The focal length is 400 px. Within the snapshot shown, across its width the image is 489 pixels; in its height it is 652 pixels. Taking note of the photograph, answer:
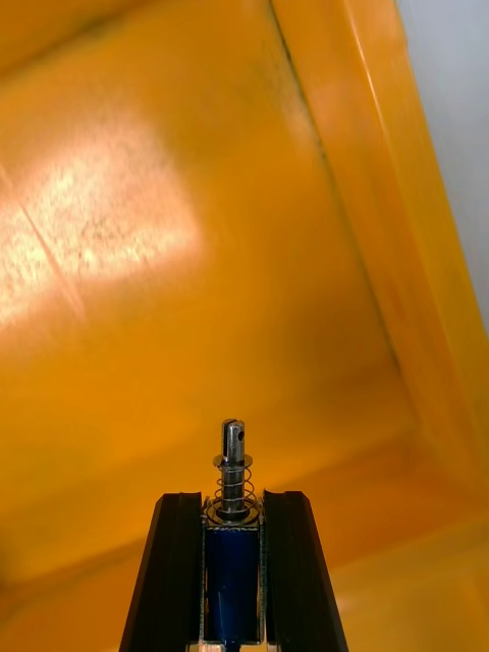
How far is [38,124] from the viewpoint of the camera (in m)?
0.20

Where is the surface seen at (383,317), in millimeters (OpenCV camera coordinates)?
(84, 1, 225)

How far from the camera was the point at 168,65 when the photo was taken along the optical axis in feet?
0.63

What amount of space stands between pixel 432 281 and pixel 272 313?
91 millimetres

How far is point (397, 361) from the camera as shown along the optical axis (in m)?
0.23

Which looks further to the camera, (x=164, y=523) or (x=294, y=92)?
(x=294, y=92)

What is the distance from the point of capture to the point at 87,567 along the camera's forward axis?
264 millimetres

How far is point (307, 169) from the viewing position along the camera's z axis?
0.672ft

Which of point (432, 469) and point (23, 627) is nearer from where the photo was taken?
point (432, 469)

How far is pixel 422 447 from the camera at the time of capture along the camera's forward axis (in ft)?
0.78

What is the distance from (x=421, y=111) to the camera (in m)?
0.14

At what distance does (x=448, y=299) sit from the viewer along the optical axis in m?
0.15

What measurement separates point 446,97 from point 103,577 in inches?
13.45

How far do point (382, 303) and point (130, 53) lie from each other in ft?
0.59

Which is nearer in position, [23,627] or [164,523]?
[164,523]

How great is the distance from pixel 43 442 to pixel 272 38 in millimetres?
255

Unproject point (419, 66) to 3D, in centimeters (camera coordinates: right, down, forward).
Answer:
(9.1, -12.3, 19.4)

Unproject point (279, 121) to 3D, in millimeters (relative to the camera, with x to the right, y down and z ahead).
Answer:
(22, -97, 199)

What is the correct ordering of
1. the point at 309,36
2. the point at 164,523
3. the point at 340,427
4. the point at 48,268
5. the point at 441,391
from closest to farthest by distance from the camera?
the point at 164,523 → the point at 309,36 → the point at 441,391 → the point at 48,268 → the point at 340,427

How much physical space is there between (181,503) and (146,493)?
0.581 feet

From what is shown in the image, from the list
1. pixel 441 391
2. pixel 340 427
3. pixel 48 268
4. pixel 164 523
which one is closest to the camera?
pixel 164 523

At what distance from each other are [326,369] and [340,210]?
0.295ft

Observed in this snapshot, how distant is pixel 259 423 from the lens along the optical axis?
242mm
